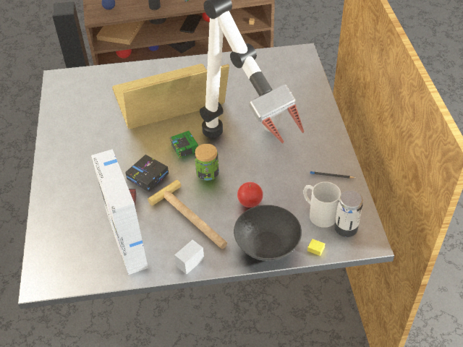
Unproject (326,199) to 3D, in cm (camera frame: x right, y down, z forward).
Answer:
(28.1, 7.8, 185.6)

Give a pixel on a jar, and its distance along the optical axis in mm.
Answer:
(207, 162), 1901 mm

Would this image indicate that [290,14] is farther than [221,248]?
Yes

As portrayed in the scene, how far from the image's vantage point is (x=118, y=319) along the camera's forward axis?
2.651 m

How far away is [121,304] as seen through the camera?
2.698 meters

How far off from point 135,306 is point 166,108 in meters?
1.000

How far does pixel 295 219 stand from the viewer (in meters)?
1.779

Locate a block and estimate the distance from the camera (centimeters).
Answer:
[315,247], 175.9 centimeters

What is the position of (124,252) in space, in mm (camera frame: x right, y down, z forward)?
(-283, 209, 1659)

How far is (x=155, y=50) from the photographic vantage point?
3176 millimetres

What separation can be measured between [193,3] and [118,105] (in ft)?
3.044

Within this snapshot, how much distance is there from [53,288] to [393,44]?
1.202m

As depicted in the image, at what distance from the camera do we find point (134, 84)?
2276mm

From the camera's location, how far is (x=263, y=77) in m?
1.795

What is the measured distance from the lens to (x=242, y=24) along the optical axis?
3.058m

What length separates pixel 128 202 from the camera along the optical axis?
1.542 m

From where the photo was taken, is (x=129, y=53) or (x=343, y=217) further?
(x=129, y=53)

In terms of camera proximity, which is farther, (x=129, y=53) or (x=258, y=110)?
(x=129, y=53)

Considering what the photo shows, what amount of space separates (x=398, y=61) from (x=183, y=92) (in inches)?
26.86
